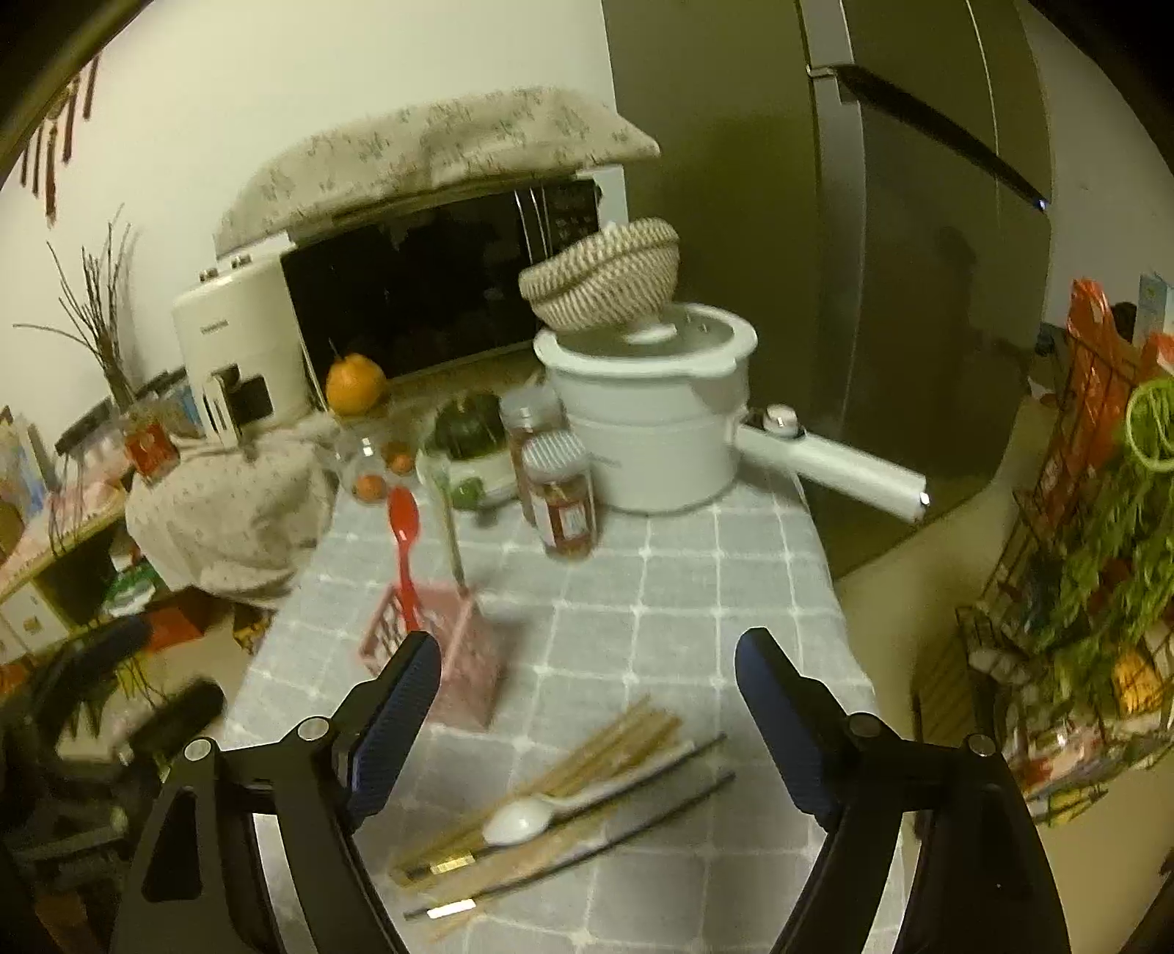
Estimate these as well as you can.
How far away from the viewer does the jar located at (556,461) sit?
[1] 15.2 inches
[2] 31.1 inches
[1] 15.2 inches
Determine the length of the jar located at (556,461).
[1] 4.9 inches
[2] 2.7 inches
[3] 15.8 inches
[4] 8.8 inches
[1] 4.9 inches
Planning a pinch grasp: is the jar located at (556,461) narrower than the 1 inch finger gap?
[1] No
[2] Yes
[1] No
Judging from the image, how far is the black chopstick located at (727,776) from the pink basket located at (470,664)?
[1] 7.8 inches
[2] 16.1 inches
[1] 7.8 inches
